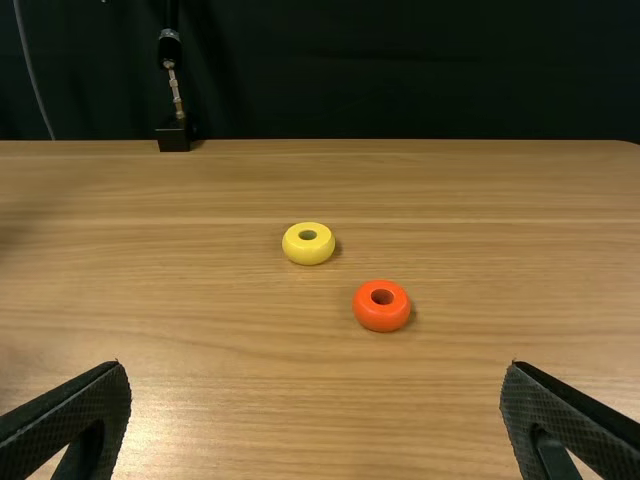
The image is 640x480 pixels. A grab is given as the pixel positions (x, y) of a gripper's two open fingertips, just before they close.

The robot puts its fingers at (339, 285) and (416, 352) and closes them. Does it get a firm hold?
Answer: Yes

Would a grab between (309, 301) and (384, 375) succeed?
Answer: No

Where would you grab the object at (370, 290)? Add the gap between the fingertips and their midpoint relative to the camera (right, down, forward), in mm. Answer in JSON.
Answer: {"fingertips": [[339, 306], [422, 319]], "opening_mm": 64, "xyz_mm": [51, 55, 300]}

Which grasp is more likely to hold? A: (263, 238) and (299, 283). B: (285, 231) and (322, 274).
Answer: B

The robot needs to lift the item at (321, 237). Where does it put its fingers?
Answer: [[271, 250], [344, 248]]

